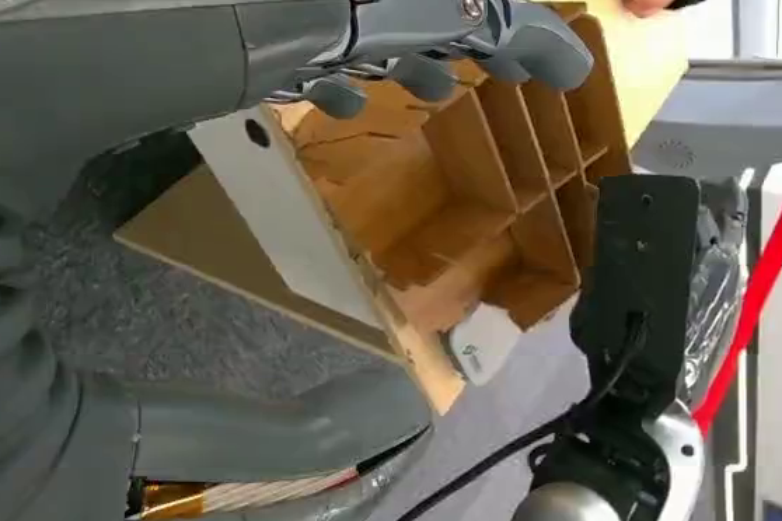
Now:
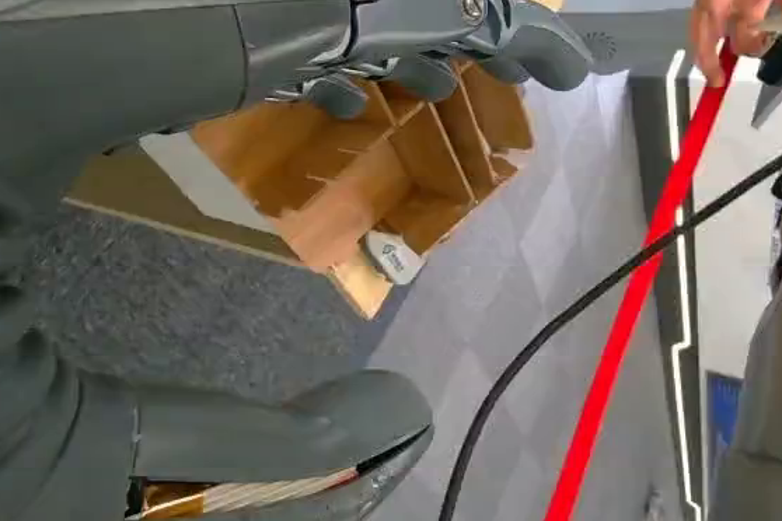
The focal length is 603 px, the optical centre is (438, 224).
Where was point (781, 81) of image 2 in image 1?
out of view
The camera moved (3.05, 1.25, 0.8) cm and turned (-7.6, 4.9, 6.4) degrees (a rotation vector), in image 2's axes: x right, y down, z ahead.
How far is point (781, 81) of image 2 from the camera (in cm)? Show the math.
In image 1: out of view, so can't triangulate
Depth by eye ≈ 114.8 cm
